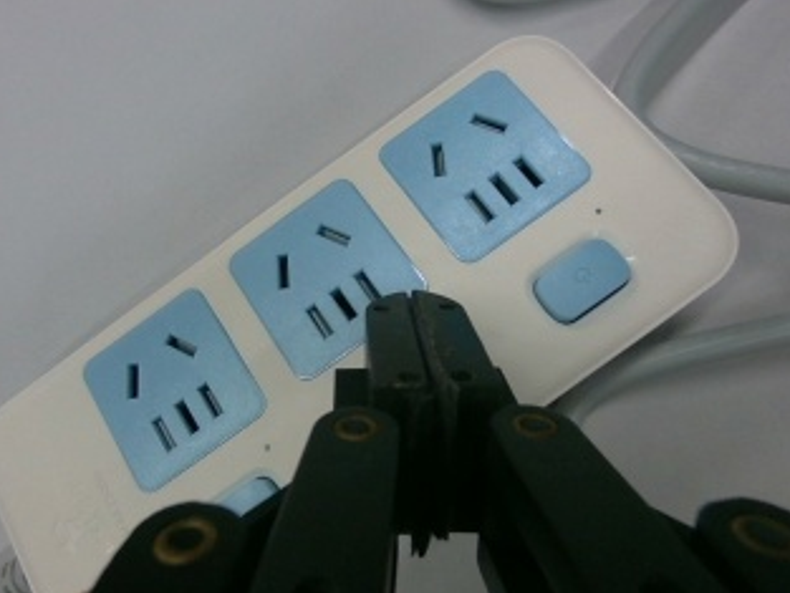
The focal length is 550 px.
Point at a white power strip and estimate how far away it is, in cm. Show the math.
Location: (362, 301)
Edges: (28, 572), (647, 136)
Span in pixels = √((647 − 28)² + (572 − 136)²) = 757 px
True span ≈ 16.4 cm
Distance = focal length × true span / span in pixels = 550 × 16.4 / 757 = 11.9 cm
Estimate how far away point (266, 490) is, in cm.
11.2
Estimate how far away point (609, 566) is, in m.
0.049
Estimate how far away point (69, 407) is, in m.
0.125
